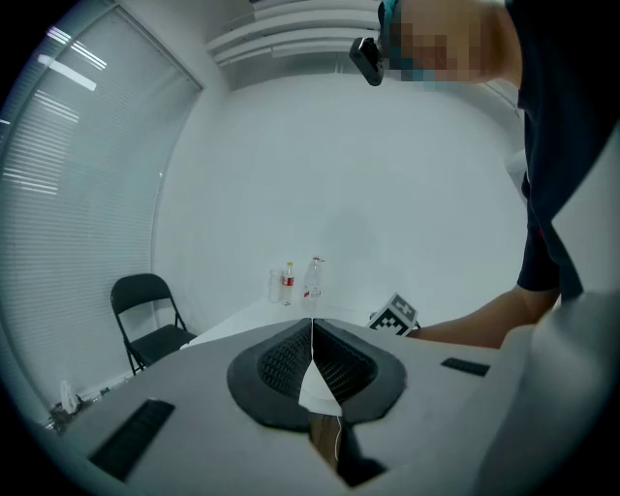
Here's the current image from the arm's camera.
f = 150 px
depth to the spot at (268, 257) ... 33.7 inches
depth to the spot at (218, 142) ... 38.2 inches
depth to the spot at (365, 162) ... 30.6 inches
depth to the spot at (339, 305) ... 31.3 inches
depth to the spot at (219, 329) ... 17.9 inches
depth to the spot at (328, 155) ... 32.1 inches
